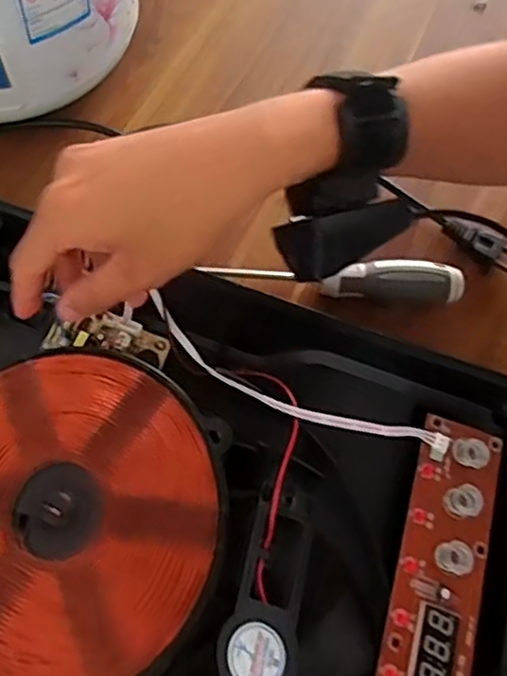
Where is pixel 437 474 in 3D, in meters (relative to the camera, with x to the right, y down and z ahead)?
(0.092, 0.063, 0.356)

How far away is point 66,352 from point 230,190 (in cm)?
15.1

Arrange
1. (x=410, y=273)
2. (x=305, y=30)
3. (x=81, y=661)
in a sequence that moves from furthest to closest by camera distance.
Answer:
(x=305, y=30)
(x=410, y=273)
(x=81, y=661)

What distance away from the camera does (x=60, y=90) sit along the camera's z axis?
0.41m

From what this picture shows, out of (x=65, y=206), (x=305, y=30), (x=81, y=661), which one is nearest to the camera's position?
(x=65, y=206)

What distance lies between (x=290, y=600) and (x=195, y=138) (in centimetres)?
22.2

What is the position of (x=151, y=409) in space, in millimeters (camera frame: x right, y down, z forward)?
(-55, 33, 352)

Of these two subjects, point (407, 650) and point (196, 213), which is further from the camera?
point (407, 650)

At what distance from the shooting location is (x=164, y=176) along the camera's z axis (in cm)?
25.6

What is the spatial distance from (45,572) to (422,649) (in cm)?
17.4

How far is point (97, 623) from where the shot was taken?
0.32 meters

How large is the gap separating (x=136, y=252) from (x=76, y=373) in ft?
0.35

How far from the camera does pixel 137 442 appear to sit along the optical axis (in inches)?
13.65

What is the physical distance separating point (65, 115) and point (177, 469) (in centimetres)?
26.5

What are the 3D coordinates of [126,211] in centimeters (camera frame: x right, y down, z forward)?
(-5.4, -5.5, 26.2)

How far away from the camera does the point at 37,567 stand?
1.071 ft

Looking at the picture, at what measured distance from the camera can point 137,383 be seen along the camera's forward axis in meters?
0.35

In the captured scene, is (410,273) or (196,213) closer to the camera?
(196,213)

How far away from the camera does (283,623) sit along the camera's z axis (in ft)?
1.10

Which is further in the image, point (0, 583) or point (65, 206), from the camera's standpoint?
point (0, 583)

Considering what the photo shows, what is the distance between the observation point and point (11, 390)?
345 mm

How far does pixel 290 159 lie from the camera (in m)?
0.26

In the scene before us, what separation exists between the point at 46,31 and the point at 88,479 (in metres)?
0.26
